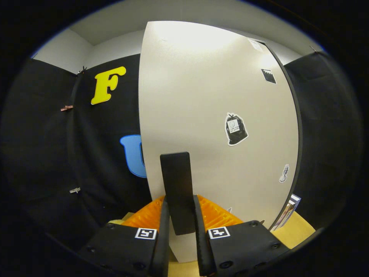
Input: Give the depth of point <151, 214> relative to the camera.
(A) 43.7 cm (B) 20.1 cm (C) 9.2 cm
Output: (C)
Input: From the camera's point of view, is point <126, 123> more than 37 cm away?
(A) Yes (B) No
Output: (A)
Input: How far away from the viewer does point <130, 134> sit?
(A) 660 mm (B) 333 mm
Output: (A)
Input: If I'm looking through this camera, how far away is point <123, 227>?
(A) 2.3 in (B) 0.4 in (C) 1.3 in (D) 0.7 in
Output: (A)
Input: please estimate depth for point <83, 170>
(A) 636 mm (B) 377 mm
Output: (A)
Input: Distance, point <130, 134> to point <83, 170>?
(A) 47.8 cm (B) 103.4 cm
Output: (A)
